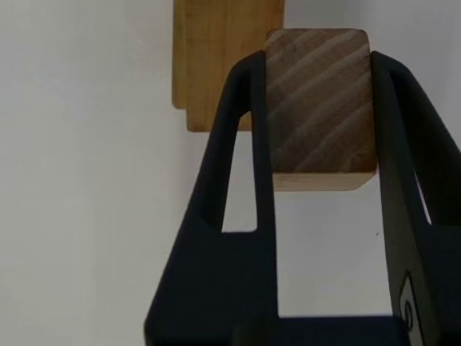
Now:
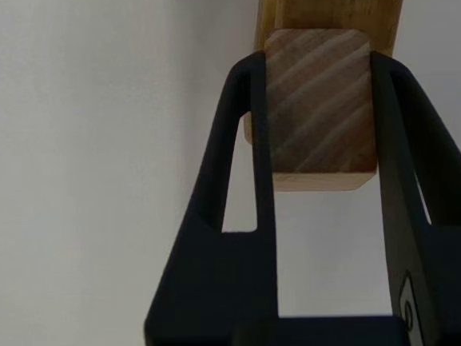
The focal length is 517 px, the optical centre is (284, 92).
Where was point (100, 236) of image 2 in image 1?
[53, 209]
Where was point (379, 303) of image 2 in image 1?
[320, 264]
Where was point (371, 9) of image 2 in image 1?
out of view
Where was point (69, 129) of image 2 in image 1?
[17, 108]
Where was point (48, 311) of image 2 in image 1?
[10, 284]
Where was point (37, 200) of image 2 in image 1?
out of view
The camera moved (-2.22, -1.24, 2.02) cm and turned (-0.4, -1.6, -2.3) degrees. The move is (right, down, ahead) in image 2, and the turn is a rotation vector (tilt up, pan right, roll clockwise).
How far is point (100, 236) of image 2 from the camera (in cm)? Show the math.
Match in image 1: (53, 209)
Lens distortion: small
Without the rotation = (53, 209) rotated by (0.4, 1.6, 2.3) degrees = (66, 195)
Disparity in y = 195 - 236 = -41 px
Pixels from centre = 195 - 92 = 103 px
Depth = (focal length * move down - pixels from centre * move ahead) / disparity = (517 * (-1.24) - 103 * 2.02) / (-41) = (-641.08 - 208.06) / (-41) = -849.14 / (-41) = 20.7 cm
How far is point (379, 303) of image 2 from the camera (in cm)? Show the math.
Match in image 1: (320, 264)
Lens distortion: small
Without the rotation = (320, 264) rotated by (0.4, 1.6, 2.3) degrees = (328, 262)
Disparity in x = 328 - 379 = -51 px
Pixels from centre = 328 - 284 = 44 px
Depth = (focal length * move right - pixels from centre * move ahead) / disparity = (517 * (-2.22) - 44 * 2.02) / (-51) = (-1147.74 - 88.88) / (-51) = -1236.62 / (-51) = 24.2 cm
